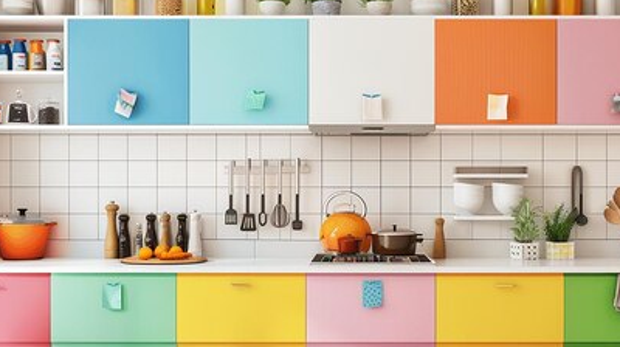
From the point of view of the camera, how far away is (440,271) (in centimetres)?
366

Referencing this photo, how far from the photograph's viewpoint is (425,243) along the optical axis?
4.26 m

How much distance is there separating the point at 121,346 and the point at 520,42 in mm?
2312

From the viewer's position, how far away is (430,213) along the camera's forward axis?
427cm

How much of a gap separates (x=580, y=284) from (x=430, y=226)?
2.94 feet

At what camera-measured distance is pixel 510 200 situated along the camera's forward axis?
408 cm

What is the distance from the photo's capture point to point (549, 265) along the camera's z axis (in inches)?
148

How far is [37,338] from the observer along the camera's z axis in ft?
12.5

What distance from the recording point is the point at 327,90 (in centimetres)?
395

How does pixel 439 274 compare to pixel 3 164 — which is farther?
pixel 3 164

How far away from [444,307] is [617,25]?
1571mm

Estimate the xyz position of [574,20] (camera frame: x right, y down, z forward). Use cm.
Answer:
(125, -73, 388)

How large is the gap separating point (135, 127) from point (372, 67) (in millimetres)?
1165

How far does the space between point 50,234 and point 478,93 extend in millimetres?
2299

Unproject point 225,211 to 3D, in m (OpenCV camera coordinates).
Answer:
(-0.44, 0.20, 4.34)

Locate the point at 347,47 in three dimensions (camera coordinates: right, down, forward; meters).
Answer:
(0.18, -0.60, 3.94)

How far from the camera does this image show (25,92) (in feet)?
14.5

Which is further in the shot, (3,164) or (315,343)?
(3,164)

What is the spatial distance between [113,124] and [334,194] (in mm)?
1141

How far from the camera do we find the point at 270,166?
14.2 feet
